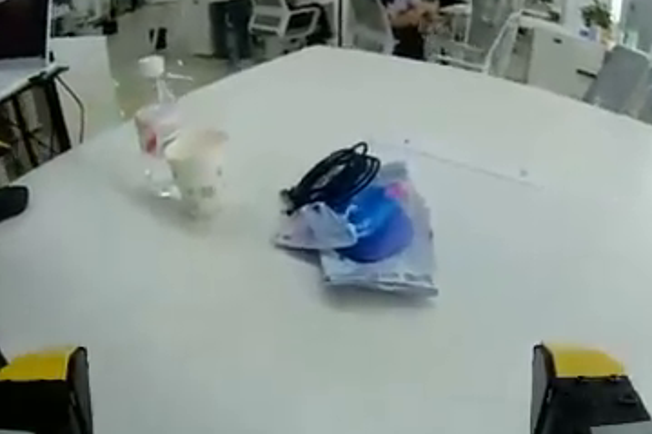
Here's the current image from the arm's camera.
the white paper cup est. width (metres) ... 0.057
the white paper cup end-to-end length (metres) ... 0.094
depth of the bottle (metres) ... 0.425
